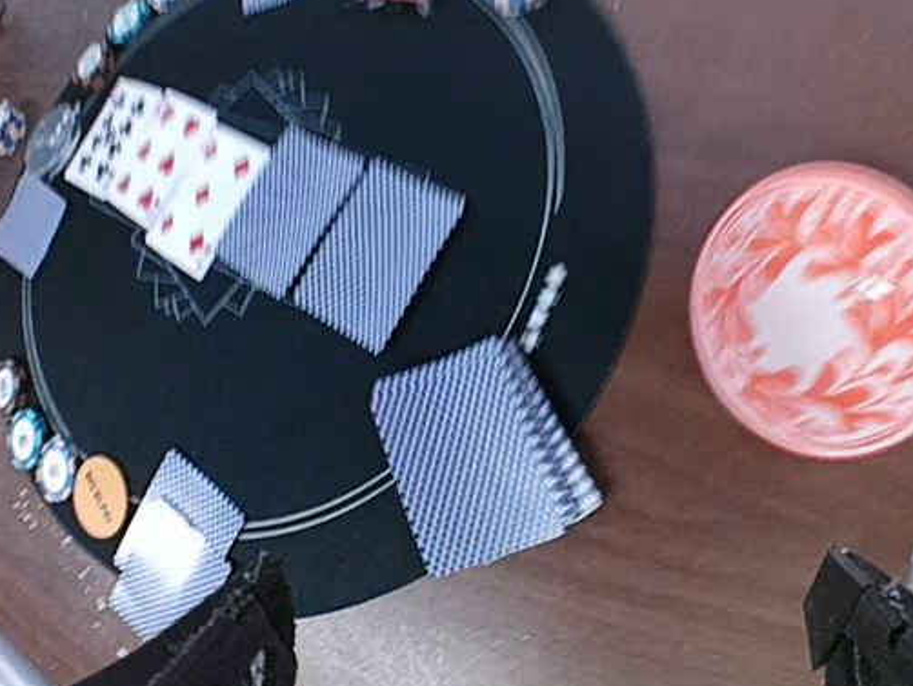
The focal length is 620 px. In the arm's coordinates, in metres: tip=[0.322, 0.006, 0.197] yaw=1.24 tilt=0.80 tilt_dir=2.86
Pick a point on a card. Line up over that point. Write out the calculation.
Card: pixel (188, 232)
Spot straight below the gripper: (580, 546)
Gap right in the image ≈ -0.226 m
Gap up in the image ≈ 0.165 m
Image right, in the arm's axes = (cos(yaw), sin(yaw)) = (cos(1.24), sin(1.24)) = (0.325, 0.946)
Image up, in the arm's axes = (-sin(yaw), cos(yaw)) = (-0.946, 0.325)
Move = gap right · image right + gap up · image up = -0.226 · (0.325, 0.946) + 0.165 · (-0.946, 0.325) = (-0.230, -0.160) m
New position = tip + move = (0.322, 0.006) + (-0.230, -0.160) = (0.092, -0.154) m
Distance to move = √((-0.230)² + (-0.160)²) = 0.280 m
Lined up to begin with (within 0.02 m)? 0.280 ≥ 0.02, so no
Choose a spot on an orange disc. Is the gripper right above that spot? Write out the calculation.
Orange disc: pixel (832, 277)
Spot straight below the gripper: (580, 546)
Gap right in the image ≈ 0.119 m
Gap up in the image ≈ 0.110 m
Image right, in the arm's axes = (cos(yaw), sin(yaw)) = (cos(1.24), sin(1.24)) = (0.325, 0.946)
Image up, in the arm's axes = (-sin(yaw), cos(yaw)) = (-0.946, 0.325)
Move = gap right · image right + gap up · image up = 0.119 · (0.325, 0.946) + 0.110 · (-0.946, 0.325) = (-0.065, 0.148) m
New position = tip + move = (0.322, 0.006) + (-0.065, 0.148) = (0.257, 0.154) m
Distance to move = √((-0.065)² + 0.148²) = 0.162 m
Lined up (within 0.02 m)? 0.162 ≥ 0.02, so no
